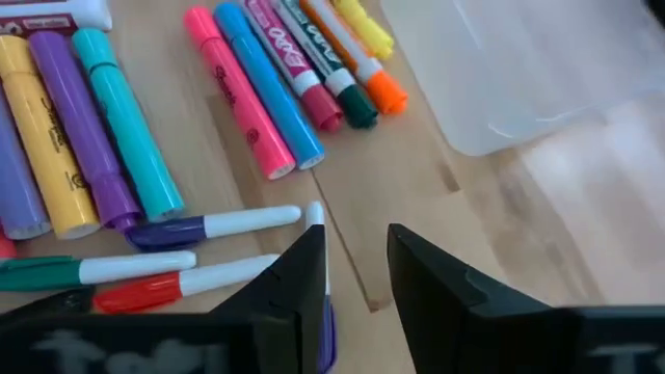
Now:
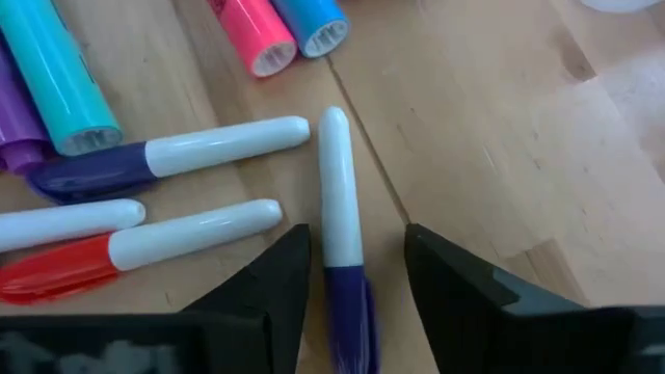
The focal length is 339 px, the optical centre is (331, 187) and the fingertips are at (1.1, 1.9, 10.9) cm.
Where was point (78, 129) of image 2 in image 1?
[168, 207]
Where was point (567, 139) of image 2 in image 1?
[445, 225]
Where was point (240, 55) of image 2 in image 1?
[261, 168]
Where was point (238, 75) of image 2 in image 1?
[257, 178]
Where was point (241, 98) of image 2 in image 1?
[258, 192]
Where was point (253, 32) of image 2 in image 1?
[272, 158]
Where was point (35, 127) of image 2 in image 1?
[135, 204]
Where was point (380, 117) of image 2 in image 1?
[341, 207]
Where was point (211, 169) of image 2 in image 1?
[238, 235]
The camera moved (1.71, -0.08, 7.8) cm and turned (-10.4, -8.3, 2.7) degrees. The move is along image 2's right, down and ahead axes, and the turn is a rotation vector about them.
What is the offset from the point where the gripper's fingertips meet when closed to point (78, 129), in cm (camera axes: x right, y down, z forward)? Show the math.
In image 1: (168, 207)
Lens distortion: small
Corrected for the turn = (168, 207) rotated by (10.4, 8.3, -2.7) degrees = (224, 152)
Parallax in x = 224 - 78 = 146 px
Pixels from centre = 224 - 331 = -107 px
Depth = (focal length × move right - pixels from centre × move ahead) / parallax = (339 × 1.71 - (-107) × 7.8) / 146 = (579.69 - (-834.6)) / 146 = 1414.29 / 146 = 9.7 cm
Right of the camera = (x - centre x) × depth / focal length = (78 - 331) × 9.7 / 339 = -7.2 cm
Down from the camera = (y - centre y) × depth / focal length = (129 - 187) × 9.7 / 339 = -1.7 cm
From the fingertips = (right, down, depth) - fingertips = (-7.2, -1.7, 9.7) - (1.1, 1.9, 10.9) = (-8.3, -3.6, -1.2) cm
If I closed now, would that point be between the fingertips? no
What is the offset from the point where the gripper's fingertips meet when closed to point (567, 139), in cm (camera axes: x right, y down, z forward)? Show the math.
In image 1: (445, 225)
Lens distortion: small
Corrected for the turn = (445, 225) rotated by (10.4, 8.3, -2.7) degrees = (503, 157)
Parallax in x = 503 - 567 = -64 px
Pixels from centre = 503 - 331 = 172 px
Depth = (focal length × move right - pixels from centre × move ahead) / parallax = (339 × 1.71 - 172 × 7.8) / (-64) = (579.69 - 1341.6) / (-64) = -761.91 / (-64) = 11.9 cm
Right of the camera = (x - centre x) × depth / focal length = (567 - 331) × 11.9 / 339 = 8.3 cm
Down from the camera = (y - centre y) × depth / focal length = (139 - 187) × 11.9 / 339 = -1.7 cm
From the fingertips = (right, down, depth) - fingertips = (8.3, -1.7, 11.9) - (1.1, 1.9, 10.9) = (7.2, -3.6, 1.0) cm
If I closed now, would that point be between the fingertips? no
